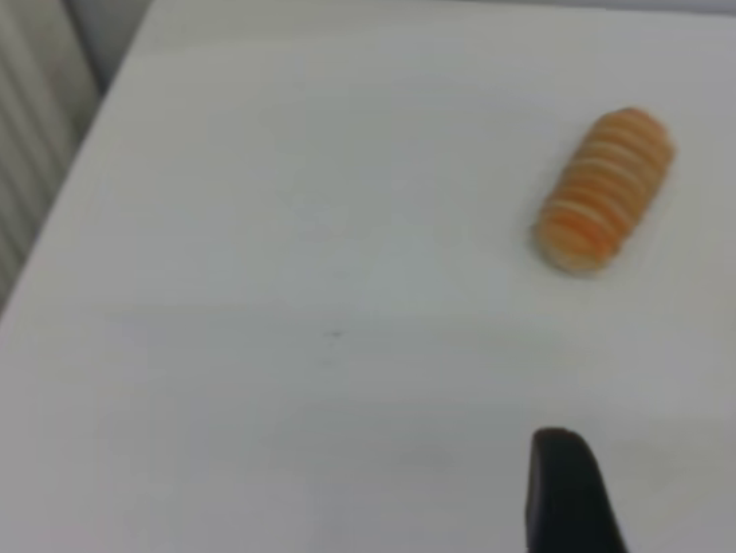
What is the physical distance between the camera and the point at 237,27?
73.1 centimetres

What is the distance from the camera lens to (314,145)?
25.33 inches

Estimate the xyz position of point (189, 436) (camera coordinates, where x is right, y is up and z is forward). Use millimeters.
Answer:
(-107, -97, 499)

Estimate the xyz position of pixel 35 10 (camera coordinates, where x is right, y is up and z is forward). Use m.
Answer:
(-0.282, 0.226, 0.724)

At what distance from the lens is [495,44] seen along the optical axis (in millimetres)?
710

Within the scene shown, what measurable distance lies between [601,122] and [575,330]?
0.17m

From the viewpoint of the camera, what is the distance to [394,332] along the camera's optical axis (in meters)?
0.54

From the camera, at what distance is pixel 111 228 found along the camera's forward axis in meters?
0.60

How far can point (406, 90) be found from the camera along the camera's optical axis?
0.68m

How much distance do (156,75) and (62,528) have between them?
1.254ft

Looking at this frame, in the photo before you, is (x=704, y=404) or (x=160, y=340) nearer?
(x=704, y=404)

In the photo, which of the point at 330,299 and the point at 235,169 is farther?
the point at 235,169

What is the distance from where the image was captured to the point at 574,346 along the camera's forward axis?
20.84 inches

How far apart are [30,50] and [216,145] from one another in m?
0.21

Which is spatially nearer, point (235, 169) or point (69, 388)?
point (69, 388)

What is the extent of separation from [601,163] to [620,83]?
0.455ft

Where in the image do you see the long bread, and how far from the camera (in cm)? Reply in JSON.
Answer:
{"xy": [605, 189], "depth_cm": 55.6}

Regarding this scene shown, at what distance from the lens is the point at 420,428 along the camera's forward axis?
1.633ft
